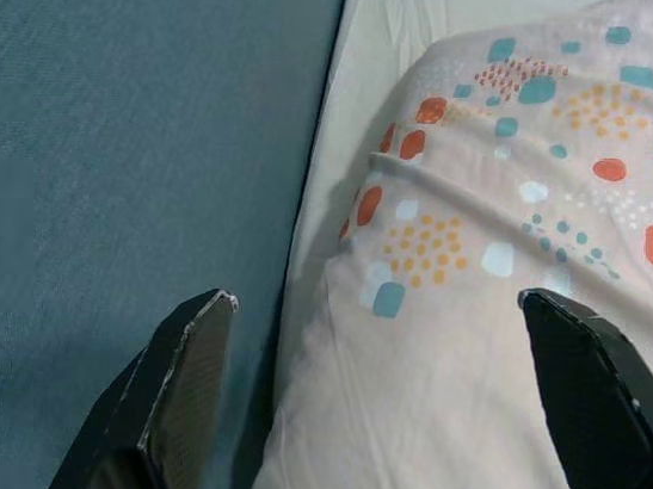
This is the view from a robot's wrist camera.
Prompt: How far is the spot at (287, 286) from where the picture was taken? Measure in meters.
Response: 0.458 m

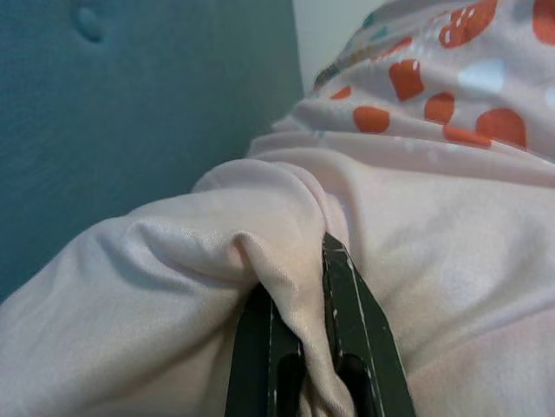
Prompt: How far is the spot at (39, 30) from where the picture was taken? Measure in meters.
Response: 0.242 m

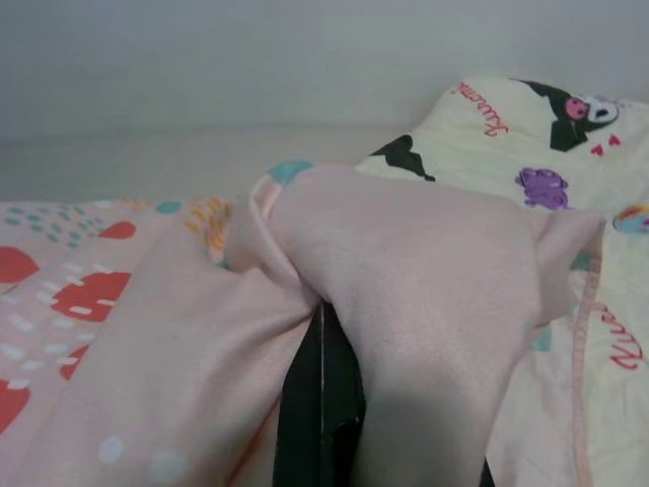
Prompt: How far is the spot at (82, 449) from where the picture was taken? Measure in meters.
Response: 0.081 m

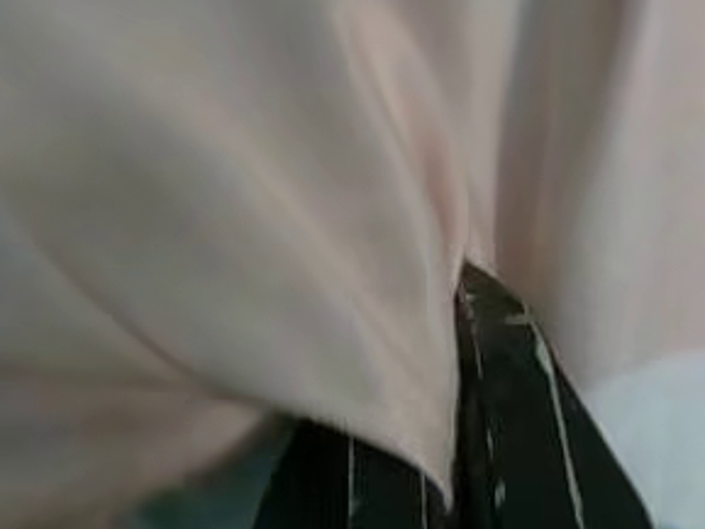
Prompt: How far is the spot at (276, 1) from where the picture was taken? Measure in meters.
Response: 0.095 m

